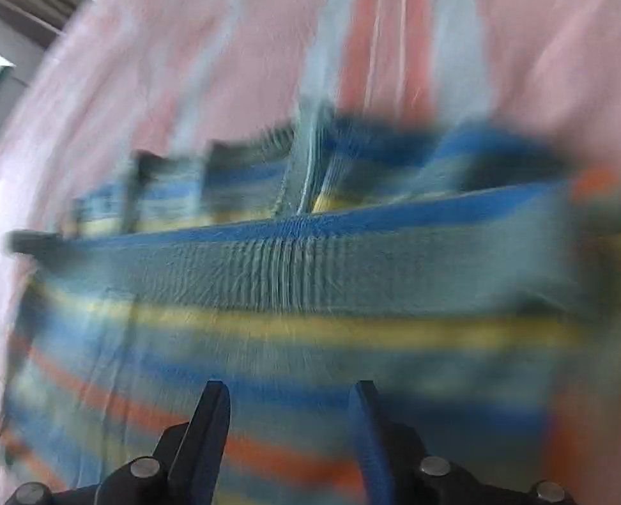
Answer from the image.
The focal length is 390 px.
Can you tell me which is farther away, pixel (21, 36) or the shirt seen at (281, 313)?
pixel (21, 36)

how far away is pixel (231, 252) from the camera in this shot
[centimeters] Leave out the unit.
17.2

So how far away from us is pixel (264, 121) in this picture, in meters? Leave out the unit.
0.213

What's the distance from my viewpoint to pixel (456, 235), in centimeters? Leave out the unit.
12.0

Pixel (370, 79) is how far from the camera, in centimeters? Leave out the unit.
18.5

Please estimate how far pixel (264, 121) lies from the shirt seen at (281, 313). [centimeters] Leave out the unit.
11.6

